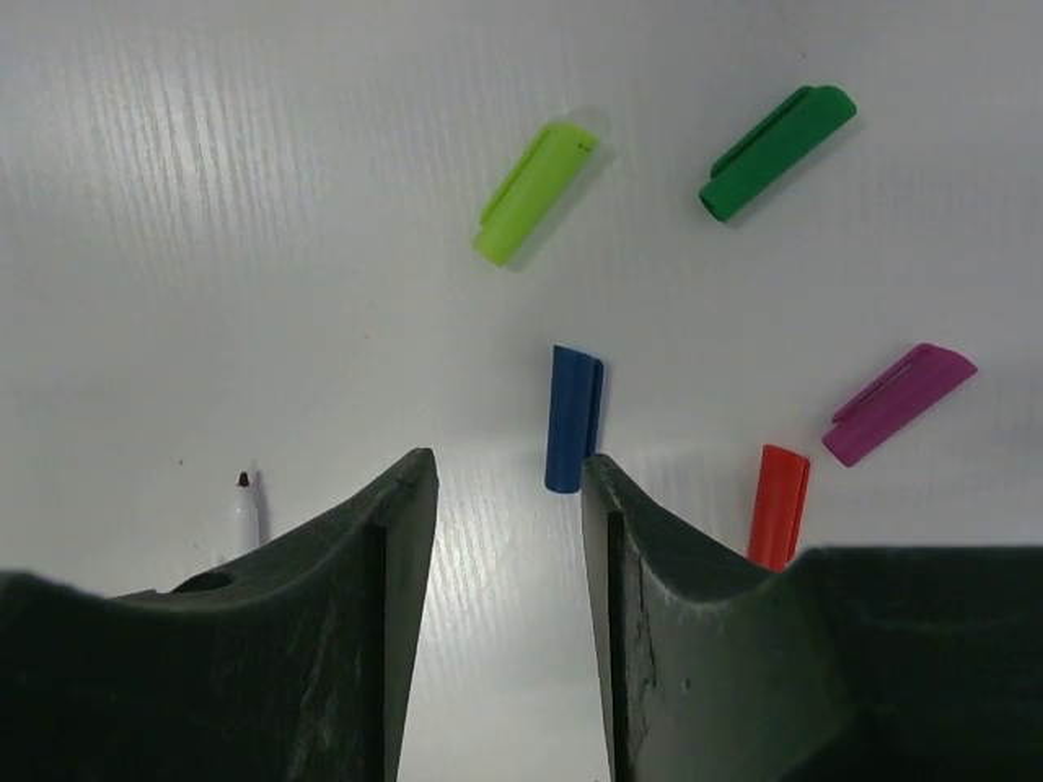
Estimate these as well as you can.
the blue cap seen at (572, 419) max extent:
0.04 m
